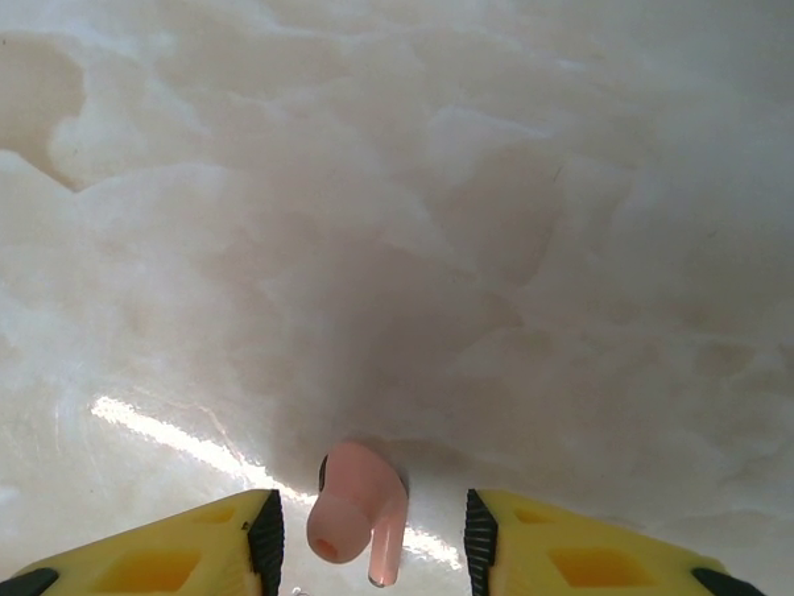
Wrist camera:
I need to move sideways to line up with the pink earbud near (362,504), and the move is 0.1 in left.
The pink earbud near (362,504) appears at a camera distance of 3.9 in.
